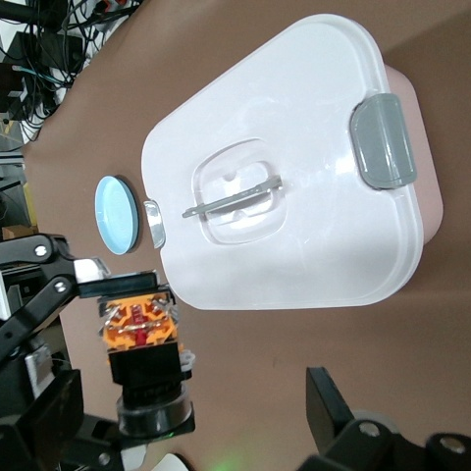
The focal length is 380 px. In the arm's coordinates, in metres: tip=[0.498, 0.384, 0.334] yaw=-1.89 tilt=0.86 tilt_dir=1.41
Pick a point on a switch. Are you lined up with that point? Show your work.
Switch: pixel (142, 344)
Going straight down, the gripper lands at: (387, 278)
Gap right in the image ≈ -0.014 m
Gap up in the image ≈ 0.016 m, ignoring height (the point only appears below the landing spot because of the viewpoint)
Image right, in the arm's axes = (cos(yaw), sin(yaw)) = (cos(-1.89), sin(-1.89)) = (-0.314, -0.949)
Image up, in the arm's axes = (-sin(yaw), cos(yaw)) = (0.949, -0.314)
Move = gap right × image right + gap up × image up = -0.014 × (-0.314, -0.949) + 0.016 × (0.949, -0.314) = (0.020, 0.008) m
Goal = tip + move = (0.498, 0.384) + (0.020, 0.008) = (0.518, 0.392) m
Distance to move = √(0.020² + 0.008²) = 0.022 m
Lined up (within 0.02 m)? 0.022 ≥ 0.02, so no
